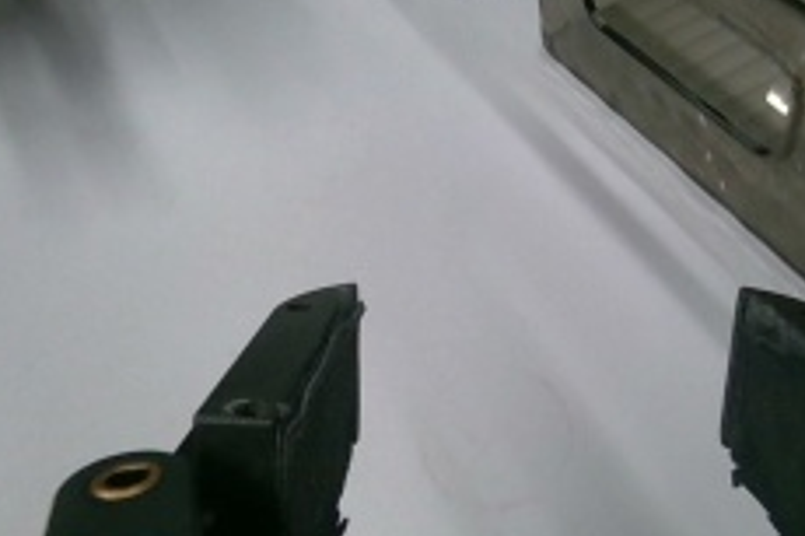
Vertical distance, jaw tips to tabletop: 8.7 cm
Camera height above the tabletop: 18.3 cm
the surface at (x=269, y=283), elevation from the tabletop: 0.0 cm
